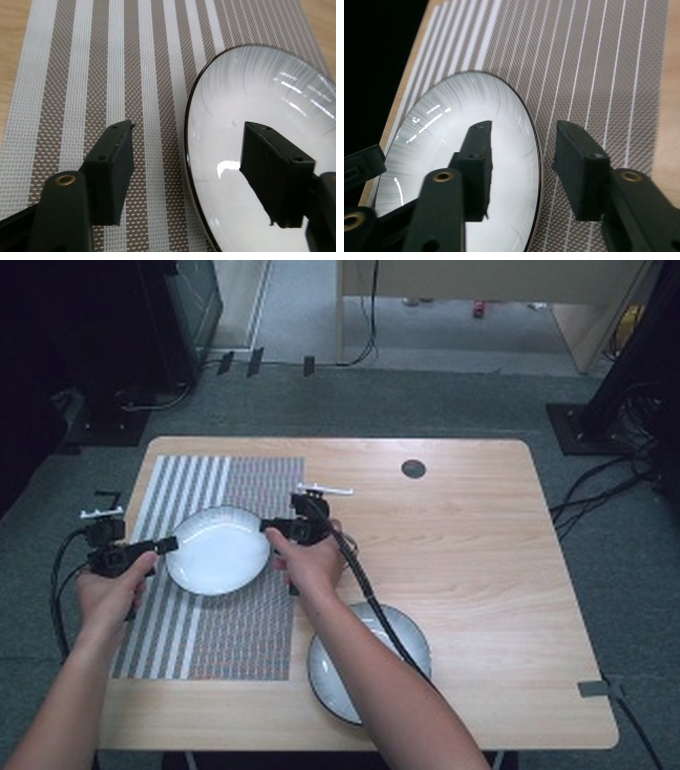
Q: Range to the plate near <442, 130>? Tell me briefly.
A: Looks like 224 mm.
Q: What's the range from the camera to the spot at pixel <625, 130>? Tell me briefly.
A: 132 mm or so.
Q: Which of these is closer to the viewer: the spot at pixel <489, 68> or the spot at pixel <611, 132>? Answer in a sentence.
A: The nearer one is the spot at pixel <611, 132>.
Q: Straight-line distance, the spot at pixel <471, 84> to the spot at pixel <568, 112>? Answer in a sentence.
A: My estimate is 84 mm.
